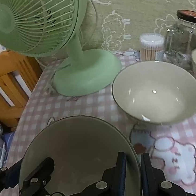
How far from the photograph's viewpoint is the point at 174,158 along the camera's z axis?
17.5 cm

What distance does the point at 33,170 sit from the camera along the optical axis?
0.411ft

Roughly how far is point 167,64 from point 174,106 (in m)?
0.073

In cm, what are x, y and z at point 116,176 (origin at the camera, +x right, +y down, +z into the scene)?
(1.0, 4.9, 8.0)

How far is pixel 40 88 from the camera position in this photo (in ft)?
1.205

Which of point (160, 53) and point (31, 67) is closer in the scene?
point (160, 53)

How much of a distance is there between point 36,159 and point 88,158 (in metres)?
0.061

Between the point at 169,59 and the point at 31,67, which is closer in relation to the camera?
the point at 169,59

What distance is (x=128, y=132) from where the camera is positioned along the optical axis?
0.738ft

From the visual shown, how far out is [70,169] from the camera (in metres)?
0.156

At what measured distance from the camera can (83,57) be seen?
0.333m

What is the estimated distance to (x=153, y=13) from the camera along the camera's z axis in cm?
31.4

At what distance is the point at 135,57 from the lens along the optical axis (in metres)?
0.371

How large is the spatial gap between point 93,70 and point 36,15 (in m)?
0.195

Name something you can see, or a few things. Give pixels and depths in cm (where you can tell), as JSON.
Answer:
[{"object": "cotton-swab tub", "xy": [151, 47], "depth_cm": 28.3}, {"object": "cream bowl", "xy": [157, 93], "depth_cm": 23.2}, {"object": "green desk fan", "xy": [30, 14]}, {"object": "big grey-green bowl", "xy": [77, 145], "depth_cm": 15.5}, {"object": "glass jar", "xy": [187, 35]}]

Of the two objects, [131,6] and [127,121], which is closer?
[127,121]

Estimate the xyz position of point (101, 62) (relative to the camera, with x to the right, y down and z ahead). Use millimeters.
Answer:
(5, -84, 342)

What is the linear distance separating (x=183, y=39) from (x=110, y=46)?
214 mm
